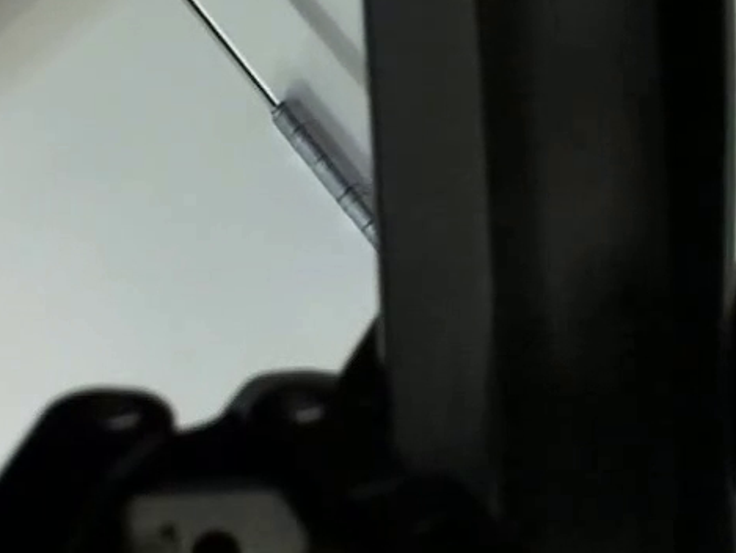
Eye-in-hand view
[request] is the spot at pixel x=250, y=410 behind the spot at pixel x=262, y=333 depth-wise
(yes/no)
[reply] No
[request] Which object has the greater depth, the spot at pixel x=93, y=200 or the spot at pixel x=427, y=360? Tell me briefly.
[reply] The spot at pixel x=93, y=200, by depth.
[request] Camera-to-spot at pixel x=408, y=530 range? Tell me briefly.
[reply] 9.9 centimetres from the camera.
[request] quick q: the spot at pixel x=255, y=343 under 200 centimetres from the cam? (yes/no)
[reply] Yes
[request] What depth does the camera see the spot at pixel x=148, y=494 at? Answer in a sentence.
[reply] Its depth is about 10.9 centimetres.
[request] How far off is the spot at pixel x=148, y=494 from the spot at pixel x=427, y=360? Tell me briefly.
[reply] Looks like 3.2 centimetres.
